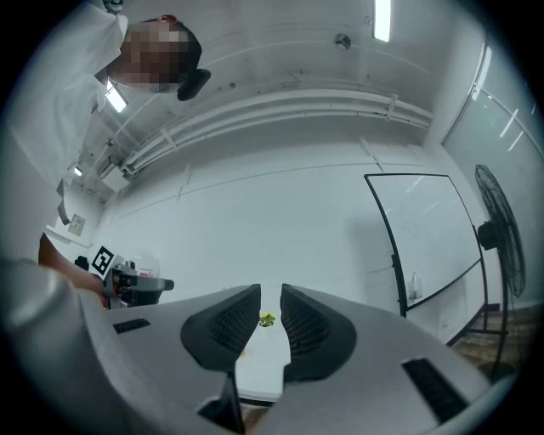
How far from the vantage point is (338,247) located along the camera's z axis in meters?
0.908

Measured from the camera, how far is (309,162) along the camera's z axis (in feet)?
4.392

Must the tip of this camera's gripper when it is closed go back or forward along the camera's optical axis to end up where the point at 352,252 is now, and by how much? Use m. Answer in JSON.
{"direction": "forward", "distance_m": 0.763}

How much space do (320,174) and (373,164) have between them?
2.309ft

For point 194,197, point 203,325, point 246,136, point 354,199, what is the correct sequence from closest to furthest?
point 203,325, point 354,199, point 194,197, point 246,136

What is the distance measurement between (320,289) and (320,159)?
1.322 m

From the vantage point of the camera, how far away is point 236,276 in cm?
94.7

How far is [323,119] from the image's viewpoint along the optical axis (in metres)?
1.768

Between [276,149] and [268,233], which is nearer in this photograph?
[268,233]

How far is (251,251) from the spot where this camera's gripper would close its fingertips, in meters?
0.948

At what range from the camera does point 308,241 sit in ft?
3.190

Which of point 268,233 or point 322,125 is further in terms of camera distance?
point 322,125

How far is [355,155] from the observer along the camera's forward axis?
1.303 m

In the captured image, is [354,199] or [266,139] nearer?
[354,199]

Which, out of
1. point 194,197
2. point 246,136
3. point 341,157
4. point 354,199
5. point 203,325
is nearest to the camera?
point 203,325

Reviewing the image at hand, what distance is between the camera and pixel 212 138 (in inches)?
82.21

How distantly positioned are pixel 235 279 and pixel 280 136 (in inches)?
74.58

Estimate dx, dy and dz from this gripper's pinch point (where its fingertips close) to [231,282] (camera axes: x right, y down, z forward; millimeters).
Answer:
(-306, 453, 824)

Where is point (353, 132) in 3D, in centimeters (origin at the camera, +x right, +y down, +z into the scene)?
(124.5, -131.8, 151.9)

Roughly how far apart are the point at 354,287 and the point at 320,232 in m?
0.493

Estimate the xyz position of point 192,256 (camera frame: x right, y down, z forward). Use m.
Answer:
(-0.751, 0.357, 1.086)

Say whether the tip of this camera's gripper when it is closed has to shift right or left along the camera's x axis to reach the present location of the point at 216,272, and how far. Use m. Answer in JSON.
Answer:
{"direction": "left", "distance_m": 0.455}

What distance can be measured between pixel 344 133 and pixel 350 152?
1.571ft

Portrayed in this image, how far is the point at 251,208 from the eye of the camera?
1200 mm

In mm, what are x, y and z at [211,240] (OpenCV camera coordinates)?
(-561, 199, 1127)

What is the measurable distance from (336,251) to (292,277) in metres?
0.381

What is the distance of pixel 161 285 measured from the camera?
0.639ft
